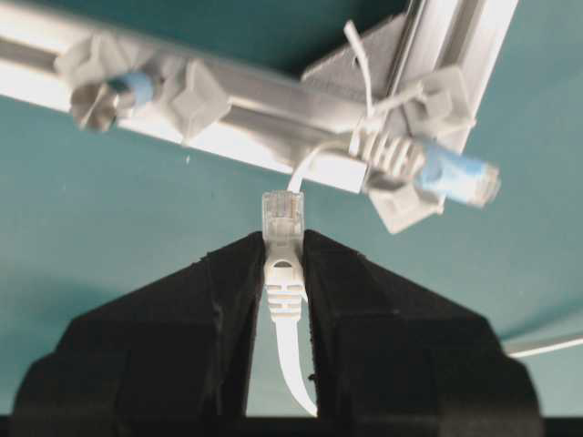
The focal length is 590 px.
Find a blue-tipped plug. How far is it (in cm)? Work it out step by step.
Location: (455, 174)
Edges: (423, 163), (496, 193)
Apparent span = √((496 − 423)² + (193 − 163)²) = 79 px
Real span ≈ 2.3 cm
Distance from the camera = focal length × real span ÷ apparent span = 590 × 2.3 ÷ 79 = 17.2 cm
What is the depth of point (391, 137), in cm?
17.0
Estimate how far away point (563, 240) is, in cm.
23.9
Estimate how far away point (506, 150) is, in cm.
22.9
